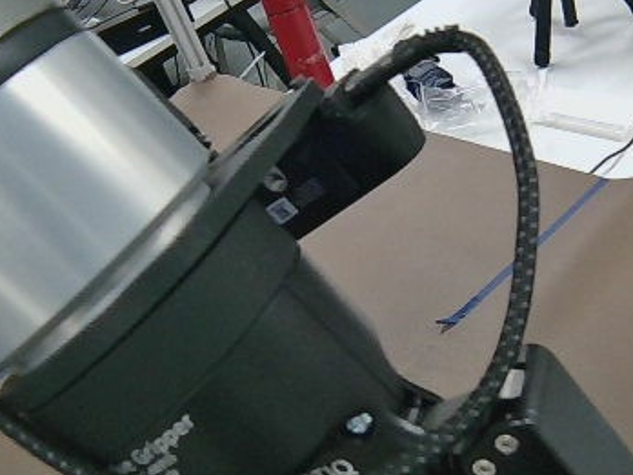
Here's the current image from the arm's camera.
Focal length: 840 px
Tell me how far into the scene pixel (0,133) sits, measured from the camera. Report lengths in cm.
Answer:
17
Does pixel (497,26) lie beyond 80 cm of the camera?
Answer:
yes
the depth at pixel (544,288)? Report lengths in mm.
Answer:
754
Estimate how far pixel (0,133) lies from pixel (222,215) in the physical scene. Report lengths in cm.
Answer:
5
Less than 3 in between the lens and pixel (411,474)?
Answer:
no
